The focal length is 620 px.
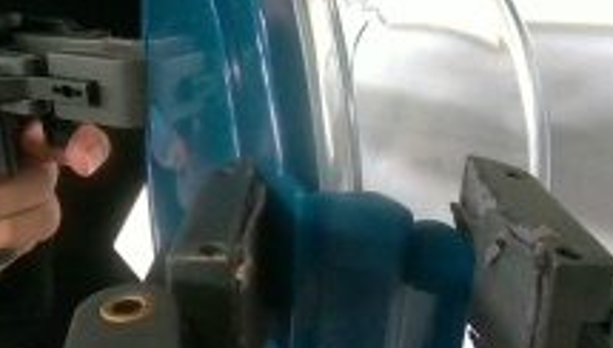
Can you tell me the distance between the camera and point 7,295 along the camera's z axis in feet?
1.159

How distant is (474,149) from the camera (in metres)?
0.308

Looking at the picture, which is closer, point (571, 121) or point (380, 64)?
point (571, 121)

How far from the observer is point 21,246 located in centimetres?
28.4

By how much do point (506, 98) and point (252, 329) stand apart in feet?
0.825

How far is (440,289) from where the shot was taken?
98 mm

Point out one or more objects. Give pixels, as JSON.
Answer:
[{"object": "container", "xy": [240, 52]}]

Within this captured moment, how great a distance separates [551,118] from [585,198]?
1.77 inches

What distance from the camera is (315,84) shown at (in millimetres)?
117

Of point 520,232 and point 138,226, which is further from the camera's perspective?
point 138,226

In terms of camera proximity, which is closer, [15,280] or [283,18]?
[283,18]

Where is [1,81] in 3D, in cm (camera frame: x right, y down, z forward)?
(-11.2, -3.4, 22.5)

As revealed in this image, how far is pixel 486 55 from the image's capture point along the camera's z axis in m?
0.328

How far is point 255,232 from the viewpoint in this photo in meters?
0.088

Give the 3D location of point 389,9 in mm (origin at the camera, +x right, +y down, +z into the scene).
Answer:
(53, -106, 402)

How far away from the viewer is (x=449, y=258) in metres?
0.098
